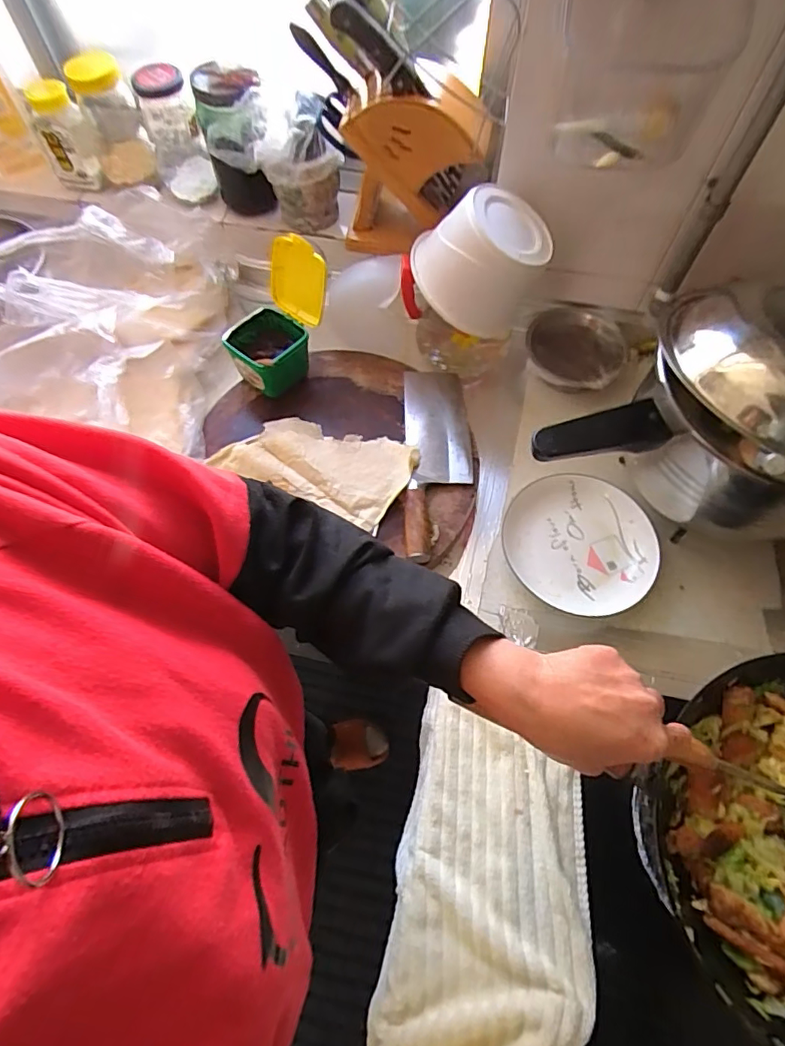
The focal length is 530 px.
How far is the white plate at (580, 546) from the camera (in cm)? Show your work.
Edges: (501, 546), (659, 546)
Actual size ≈ 20.9 cm
Apparent size = 659 − 501 = 158 px
Depth = focal length × actual size / apparent size = 530 × 20.9 / 158 = 70.1 cm
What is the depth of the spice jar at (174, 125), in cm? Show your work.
Edges: (151, 63), (197, 206)
Actual size ≈ 23.0 cm
Apparent size = √((197 − 151)² + (206 − 63)²) = 150 px
Depth = focal length × actual size / apparent size = 530 × 23.0 / 150 = 81.3 cm
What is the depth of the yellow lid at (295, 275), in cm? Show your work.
Edges: (298, 235), (298, 323)
Actual size ≈ 12.1 cm
Apparent size = 323 − 235 = 88 px
Depth = focal length × actual size / apparent size = 530 × 12.1 / 88 = 72.9 cm
